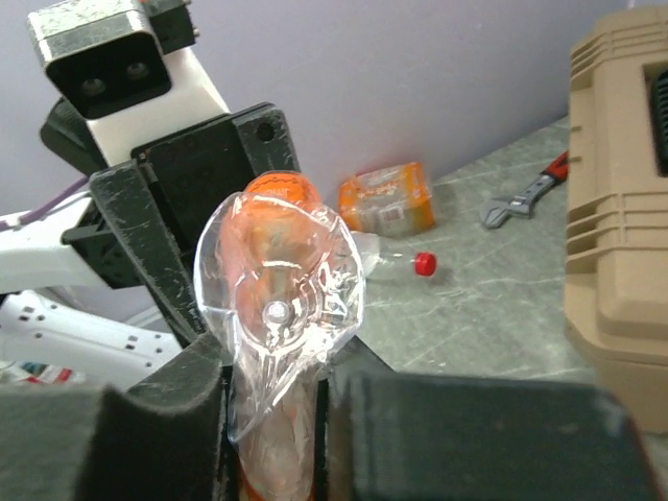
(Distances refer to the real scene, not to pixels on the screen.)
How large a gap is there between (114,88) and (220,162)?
1.94 inches

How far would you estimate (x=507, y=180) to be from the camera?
72.4 cm

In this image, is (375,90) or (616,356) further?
(375,90)

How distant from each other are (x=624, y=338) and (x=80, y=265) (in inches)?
15.28

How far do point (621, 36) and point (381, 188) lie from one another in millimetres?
343

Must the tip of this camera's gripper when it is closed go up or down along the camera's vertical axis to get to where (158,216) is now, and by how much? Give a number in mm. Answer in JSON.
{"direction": "up", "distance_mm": 32}

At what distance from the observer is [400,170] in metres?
0.713

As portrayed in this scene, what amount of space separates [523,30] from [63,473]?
80.0cm

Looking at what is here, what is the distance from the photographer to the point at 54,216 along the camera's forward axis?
0.333 metres

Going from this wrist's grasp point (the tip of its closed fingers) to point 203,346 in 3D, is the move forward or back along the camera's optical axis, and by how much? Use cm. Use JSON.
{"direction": "back", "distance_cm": 5.3}

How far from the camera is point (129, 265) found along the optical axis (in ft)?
1.017

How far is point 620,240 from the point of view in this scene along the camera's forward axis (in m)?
0.338

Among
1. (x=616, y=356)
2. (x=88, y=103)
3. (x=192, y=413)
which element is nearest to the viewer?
(x=192, y=413)

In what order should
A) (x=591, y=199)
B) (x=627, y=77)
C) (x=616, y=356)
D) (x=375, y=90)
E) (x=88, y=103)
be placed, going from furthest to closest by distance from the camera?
(x=375, y=90) → (x=627, y=77) → (x=591, y=199) → (x=616, y=356) → (x=88, y=103)

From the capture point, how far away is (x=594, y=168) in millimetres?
425

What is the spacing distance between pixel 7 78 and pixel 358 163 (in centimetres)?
49.9

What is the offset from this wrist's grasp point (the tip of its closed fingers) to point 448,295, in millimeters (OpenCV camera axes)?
(167, 43, 470)

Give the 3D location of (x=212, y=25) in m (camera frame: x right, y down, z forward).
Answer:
(-0.152, -0.281, 0.554)

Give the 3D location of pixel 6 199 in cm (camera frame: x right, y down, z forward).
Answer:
(-47.4, -7.3, 62.3)

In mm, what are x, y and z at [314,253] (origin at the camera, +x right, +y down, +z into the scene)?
(-5, 1, 115)

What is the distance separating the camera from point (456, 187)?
75.0 centimetres

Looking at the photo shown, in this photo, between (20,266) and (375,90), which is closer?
(20,266)

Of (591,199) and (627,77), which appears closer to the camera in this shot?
(591,199)

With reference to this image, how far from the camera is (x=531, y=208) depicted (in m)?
0.661

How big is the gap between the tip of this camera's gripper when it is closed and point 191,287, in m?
0.066

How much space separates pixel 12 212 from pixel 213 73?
36.3 centimetres

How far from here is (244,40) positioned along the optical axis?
576mm
